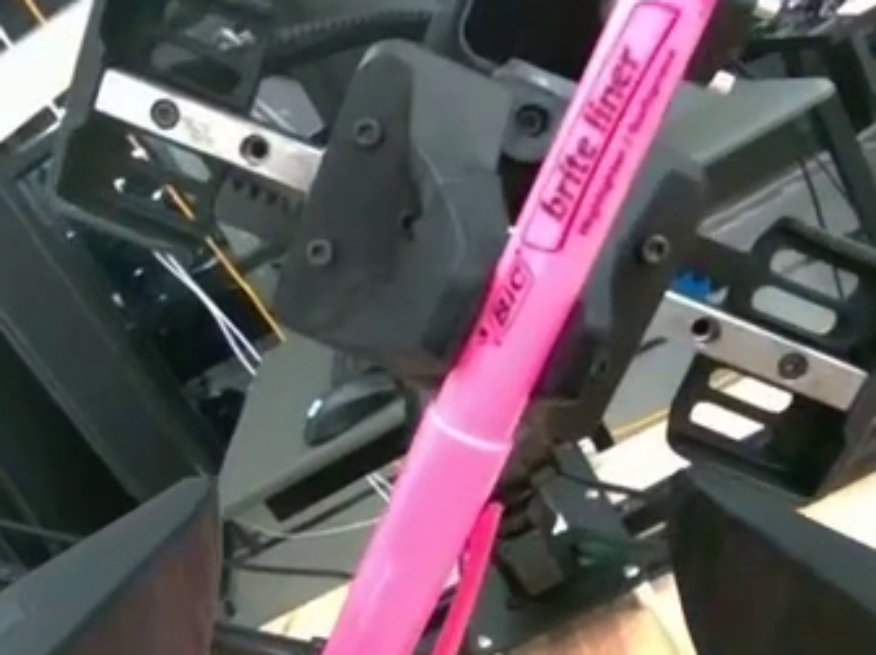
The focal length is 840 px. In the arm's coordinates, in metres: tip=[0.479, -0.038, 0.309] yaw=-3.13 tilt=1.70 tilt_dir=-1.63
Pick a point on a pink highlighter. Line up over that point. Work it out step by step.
Pink highlighter: pixel (531, 308)
Where the gripper would land: (457, 525)
Offset right in the image ~ 0.021 m
Offset up in the image ~ -0.009 m, ignoring height (the point only appears above the landing spot because of the viewpoint)
Image right, in the arm's axes = (cos(yaw), sin(yaw)) = (cos(-3.13), sin(-3.13)) = (-1.000, -0.012)
Image up, in the arm's axes = (-sin(yaw), cos(yaw)) = (0.012, -1.000)
Move = offset right * image right + offset up * image up = 0.021 * (-1.000, -0.012) + (-0.009) * (0.012, -1.000) = (-0.021, 0.009) m
Goal = tip + move = (0.479, -0.038) + (-0.021, 0.009) = (0.458, -0.029) m
Distance to move = sqrt((-0.021)**2 + 0.009**2) = 0.023 m
Already lined up (within 0.02 m)? 0.023 >= 0.02, so no
